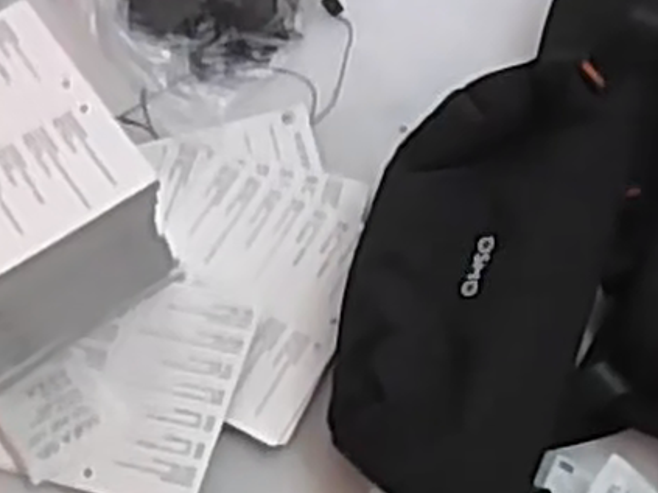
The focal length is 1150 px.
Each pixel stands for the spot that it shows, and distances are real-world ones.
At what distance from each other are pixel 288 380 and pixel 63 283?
0.309ft

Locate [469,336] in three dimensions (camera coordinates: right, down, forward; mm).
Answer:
(53, 34, 431)

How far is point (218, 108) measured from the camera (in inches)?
20.16

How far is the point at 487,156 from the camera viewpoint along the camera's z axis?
0.46m

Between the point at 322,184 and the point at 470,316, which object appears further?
the point at 322,184

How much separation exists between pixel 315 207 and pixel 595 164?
12.0 centimetres

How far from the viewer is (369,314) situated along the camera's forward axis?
1.410 feet

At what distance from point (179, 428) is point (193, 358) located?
0.03 meters

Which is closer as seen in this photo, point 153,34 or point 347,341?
point 347,341

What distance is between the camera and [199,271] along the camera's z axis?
477mm

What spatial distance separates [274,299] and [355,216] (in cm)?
5.3

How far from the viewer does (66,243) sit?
41.0 cm

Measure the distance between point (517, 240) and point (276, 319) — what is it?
0.334 feet

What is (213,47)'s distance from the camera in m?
0.52

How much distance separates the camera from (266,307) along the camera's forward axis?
18.43 inches

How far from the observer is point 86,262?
16.57 inches

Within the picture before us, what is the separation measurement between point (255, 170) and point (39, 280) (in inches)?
4.61

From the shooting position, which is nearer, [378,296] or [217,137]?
[378,296]

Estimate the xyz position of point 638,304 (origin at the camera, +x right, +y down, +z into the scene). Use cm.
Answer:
(11.9, 2.2, 43.6)

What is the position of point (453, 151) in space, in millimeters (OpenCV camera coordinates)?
(50, -38, 463)

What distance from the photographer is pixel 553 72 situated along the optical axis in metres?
0.46
